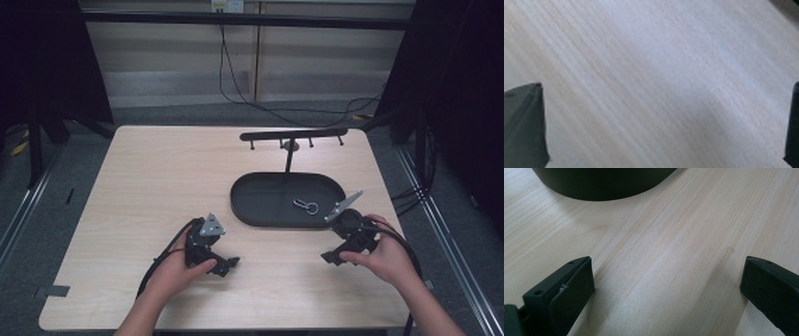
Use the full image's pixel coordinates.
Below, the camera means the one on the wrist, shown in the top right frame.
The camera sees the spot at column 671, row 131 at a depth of 15 cm.
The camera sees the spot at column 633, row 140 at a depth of 14 cm.
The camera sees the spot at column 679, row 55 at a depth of 15 cm.
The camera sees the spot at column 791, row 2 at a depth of 15 cm.
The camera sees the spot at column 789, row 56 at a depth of 15 cm.
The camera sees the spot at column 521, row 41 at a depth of 14 cm.
